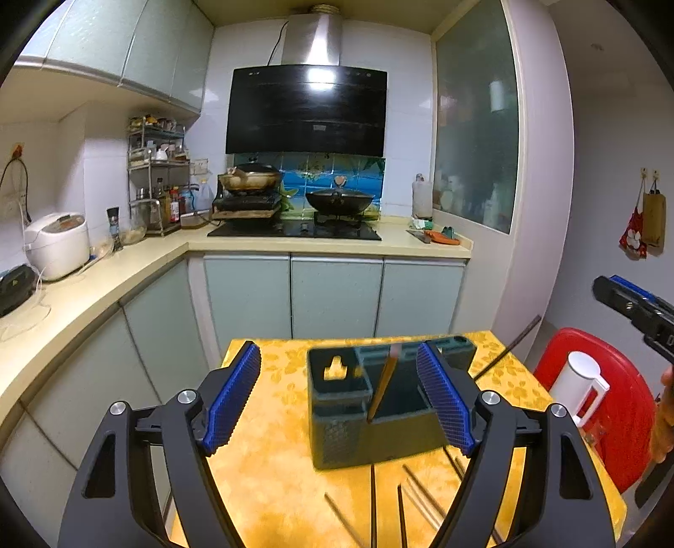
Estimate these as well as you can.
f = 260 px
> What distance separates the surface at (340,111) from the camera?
The surface at (340,111) lies at roughly 114.8cm from the camera.
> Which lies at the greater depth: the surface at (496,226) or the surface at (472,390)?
Seen from the camera, of the surface at (496,226) and the surface at (472,390) the further one is the surface at (496,226).
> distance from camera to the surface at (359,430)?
The distance between the camera and the surface at (359,430) comes out to 24.8cm.
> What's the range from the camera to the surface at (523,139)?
The surface at (523,139) is at a depth of 60.5cm.
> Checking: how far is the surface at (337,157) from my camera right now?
Measured from the camera, the surface at (337,157) is 135.5cm away.
